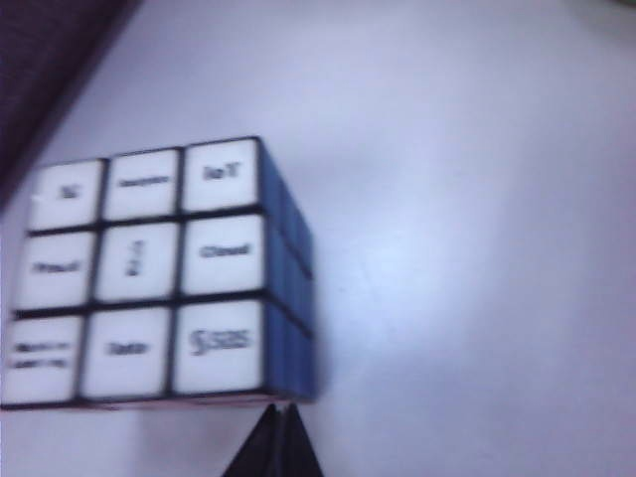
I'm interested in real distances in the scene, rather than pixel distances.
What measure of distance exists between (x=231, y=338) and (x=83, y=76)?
16.7 centimetres

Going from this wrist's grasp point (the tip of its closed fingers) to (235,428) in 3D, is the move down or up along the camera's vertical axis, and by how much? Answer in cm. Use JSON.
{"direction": "down", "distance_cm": 2.0}

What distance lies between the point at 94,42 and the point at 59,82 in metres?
0.026

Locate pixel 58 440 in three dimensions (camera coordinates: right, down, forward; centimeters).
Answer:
(-8.4, 6.4, 14.3)

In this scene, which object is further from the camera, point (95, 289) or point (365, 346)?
point (365, 346)

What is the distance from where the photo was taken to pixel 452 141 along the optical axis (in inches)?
6.32

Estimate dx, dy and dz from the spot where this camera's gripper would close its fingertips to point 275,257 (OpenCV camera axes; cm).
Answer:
(-0.2, -3.2, 0.5)

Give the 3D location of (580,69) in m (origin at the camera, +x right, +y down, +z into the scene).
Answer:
(0.092, -0.060, 0.163)

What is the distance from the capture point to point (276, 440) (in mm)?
88

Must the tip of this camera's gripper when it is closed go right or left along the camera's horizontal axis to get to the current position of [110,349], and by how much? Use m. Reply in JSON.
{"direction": "left", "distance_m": 0.033}

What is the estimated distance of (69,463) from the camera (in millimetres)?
140

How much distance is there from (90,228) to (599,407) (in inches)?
5.39

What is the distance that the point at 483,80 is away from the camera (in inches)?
6.61

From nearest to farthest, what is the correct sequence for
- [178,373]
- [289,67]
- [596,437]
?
[178,373] < [596,437] < [289,67]

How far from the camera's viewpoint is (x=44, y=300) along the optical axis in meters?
0.096

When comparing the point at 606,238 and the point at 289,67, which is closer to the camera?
the point at 606,238

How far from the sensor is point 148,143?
18.2 centimetres

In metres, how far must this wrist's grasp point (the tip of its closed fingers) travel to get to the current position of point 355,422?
0.043

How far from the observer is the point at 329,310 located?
5.70 inches

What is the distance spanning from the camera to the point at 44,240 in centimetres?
10.2

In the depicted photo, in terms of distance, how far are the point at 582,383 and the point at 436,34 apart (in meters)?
0.135

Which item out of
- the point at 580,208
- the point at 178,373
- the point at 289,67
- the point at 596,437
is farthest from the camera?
the point at 289,67

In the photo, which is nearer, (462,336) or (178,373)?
(178,373)

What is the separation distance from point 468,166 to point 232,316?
0.103 metres

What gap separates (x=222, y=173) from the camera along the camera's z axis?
102 mm

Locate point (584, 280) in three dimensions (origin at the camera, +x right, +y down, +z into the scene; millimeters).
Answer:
(78, 13, 136)

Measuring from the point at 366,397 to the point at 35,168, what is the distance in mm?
159
